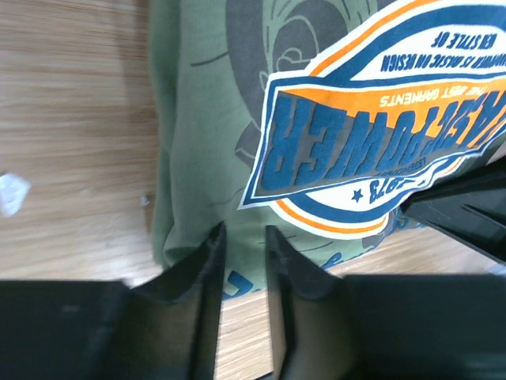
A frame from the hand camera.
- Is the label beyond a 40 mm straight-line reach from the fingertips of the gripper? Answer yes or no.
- yes
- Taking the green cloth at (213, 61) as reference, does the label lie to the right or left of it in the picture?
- right
